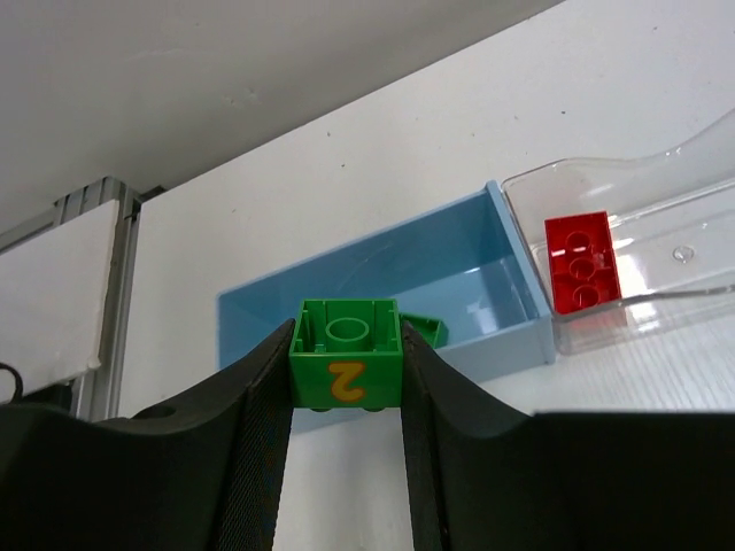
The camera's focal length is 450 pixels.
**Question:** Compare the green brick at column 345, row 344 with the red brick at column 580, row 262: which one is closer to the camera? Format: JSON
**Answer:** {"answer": "green brick"}

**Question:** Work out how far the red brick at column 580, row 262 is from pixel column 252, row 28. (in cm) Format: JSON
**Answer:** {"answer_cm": 33.0}

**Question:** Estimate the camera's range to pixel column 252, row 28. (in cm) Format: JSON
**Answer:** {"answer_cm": 38.2}

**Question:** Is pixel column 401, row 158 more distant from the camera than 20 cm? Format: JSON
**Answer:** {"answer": true}

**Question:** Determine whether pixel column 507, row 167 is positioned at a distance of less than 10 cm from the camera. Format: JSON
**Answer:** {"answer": false}

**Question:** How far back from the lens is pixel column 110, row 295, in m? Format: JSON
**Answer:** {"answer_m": 0.420}

